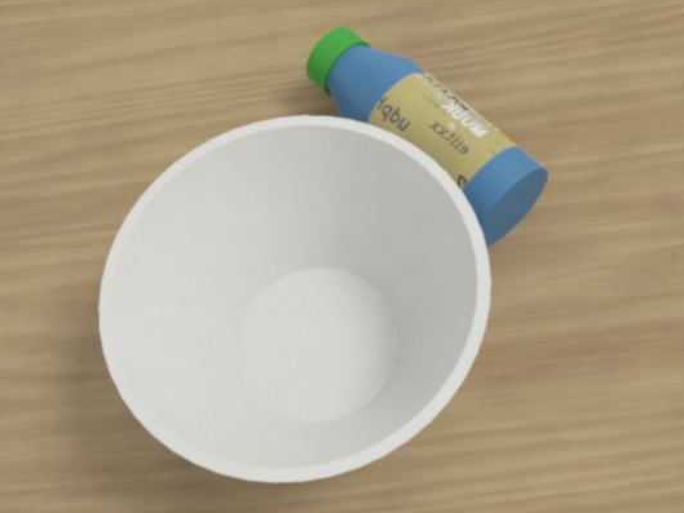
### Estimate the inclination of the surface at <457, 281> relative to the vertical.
24°

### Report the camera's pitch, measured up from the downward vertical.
26°

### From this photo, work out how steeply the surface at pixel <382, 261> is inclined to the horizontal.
61°

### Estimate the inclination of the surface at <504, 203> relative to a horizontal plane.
89°

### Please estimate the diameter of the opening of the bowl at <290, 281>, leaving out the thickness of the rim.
13 cm

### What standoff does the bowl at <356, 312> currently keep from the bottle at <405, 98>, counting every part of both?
2 cm

